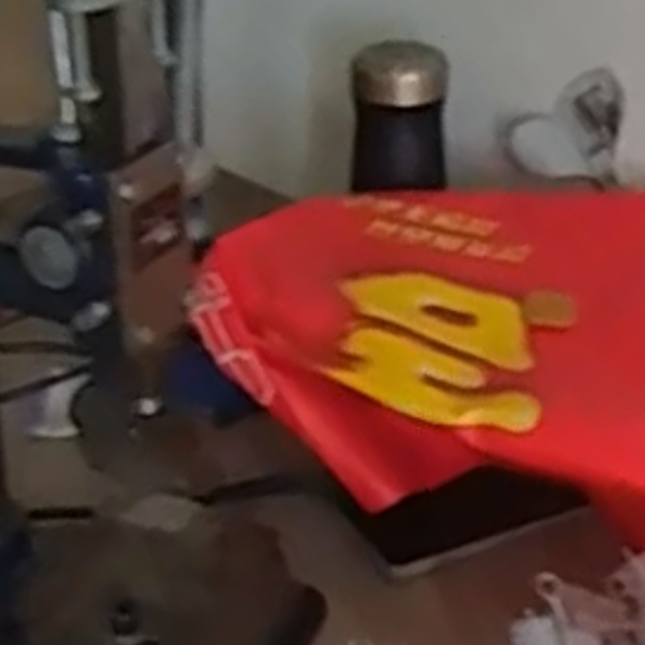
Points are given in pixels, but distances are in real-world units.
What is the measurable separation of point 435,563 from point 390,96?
0.356 m

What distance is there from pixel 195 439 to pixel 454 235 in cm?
22.1

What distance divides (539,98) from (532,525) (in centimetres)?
36.4

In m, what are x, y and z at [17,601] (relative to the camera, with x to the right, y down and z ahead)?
(-0.154, 0.140, 0.722)

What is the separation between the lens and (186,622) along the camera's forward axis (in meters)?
0.683

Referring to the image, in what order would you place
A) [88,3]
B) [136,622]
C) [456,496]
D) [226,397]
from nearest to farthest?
[88,3], [136,622], [456,496], [226,397]

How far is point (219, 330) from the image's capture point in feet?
2.577

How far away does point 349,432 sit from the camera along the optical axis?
819 mm

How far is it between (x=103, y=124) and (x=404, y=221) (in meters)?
0.355

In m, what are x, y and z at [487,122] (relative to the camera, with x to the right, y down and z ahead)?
(0.128, -0.155, 1.048)

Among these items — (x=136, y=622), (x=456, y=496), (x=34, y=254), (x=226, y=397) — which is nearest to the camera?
(x=34, y=254)

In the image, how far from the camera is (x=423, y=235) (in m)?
0.910

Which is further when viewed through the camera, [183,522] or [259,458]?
[259,458]

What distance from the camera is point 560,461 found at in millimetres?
695

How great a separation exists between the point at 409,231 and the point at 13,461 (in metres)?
0.301

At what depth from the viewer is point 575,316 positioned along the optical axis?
0.813m

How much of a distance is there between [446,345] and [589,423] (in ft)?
0.361

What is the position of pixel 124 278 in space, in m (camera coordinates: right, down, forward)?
(-0.086, -0.019, 0.601)

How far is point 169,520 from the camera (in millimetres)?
700

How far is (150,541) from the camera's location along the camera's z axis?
2.280 feet

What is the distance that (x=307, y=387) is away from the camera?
0.799 m

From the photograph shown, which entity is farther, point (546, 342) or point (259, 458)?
point (259, 458)
